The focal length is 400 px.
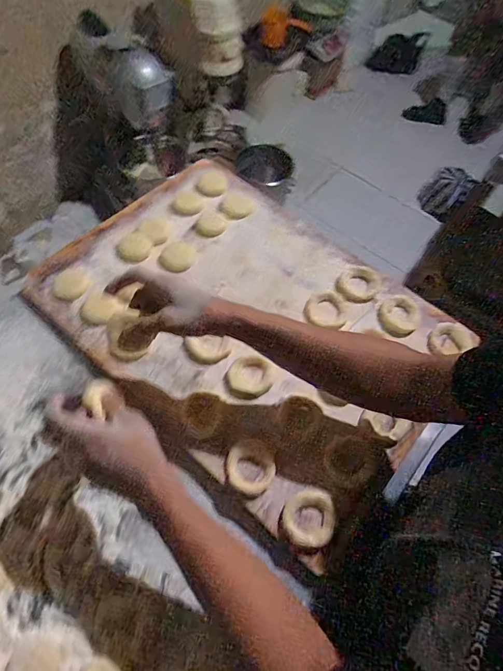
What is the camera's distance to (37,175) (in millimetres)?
1606

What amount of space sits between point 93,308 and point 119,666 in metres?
0.449

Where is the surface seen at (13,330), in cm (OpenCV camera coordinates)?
(-36.1, -0.7, 60.5)

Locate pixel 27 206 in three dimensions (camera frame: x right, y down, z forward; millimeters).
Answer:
(-933, -539, 1664)

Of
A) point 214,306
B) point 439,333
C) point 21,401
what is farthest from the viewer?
point 439,333

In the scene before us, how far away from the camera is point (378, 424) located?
54.8cm

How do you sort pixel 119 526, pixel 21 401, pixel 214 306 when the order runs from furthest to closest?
pixel 21 401 → pixel 119 526 → pixel 214 306

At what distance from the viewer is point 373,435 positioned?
0.544 metres

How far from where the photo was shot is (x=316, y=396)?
55.6 cm

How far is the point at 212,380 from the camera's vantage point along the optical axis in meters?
0.572

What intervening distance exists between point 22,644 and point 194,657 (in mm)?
187

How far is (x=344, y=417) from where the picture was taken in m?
0.554

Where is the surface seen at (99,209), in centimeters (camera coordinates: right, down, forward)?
(-67.3, -55.8, 177.2)

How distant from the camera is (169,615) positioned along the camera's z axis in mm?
460

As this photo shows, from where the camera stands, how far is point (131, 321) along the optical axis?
1.546ft

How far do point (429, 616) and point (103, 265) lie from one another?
63.9cm

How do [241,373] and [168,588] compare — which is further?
[241,373]

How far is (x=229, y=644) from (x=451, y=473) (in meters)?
0.312

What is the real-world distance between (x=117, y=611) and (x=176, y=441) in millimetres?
196

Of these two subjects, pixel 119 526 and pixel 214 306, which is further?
pixel 119 526

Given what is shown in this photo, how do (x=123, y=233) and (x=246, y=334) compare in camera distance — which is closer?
(x=246, y=334)

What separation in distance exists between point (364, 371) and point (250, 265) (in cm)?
30.4

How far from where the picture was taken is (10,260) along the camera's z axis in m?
1.735
